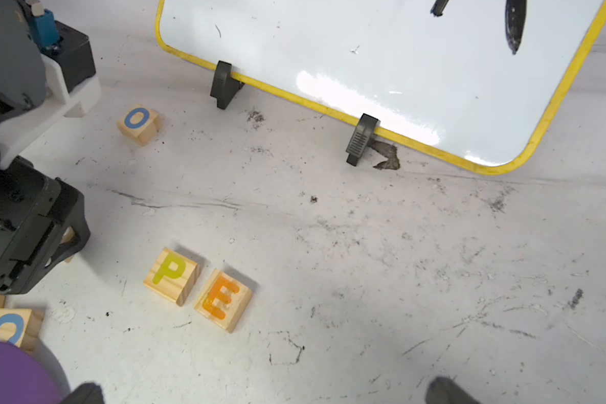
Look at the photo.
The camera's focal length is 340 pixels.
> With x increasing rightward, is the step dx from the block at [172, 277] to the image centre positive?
Yes.
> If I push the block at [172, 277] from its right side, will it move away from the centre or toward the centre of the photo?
Away from the centre.
